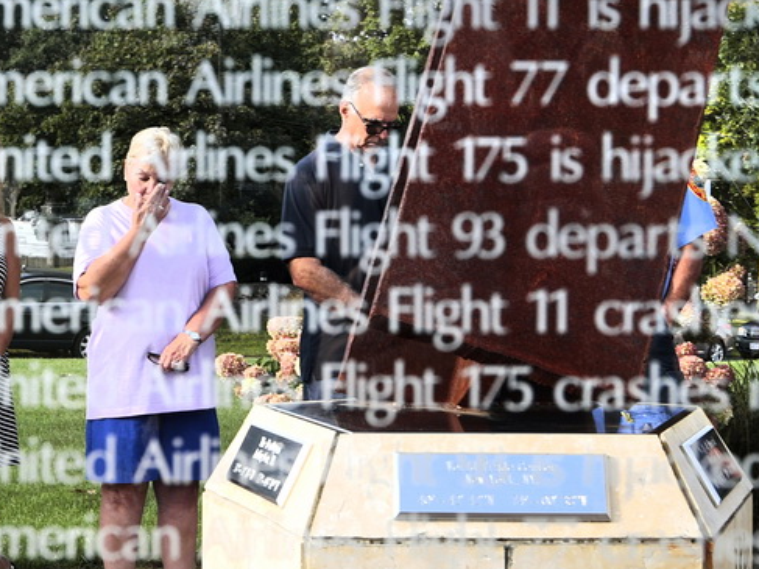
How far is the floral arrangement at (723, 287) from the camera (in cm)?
730.5
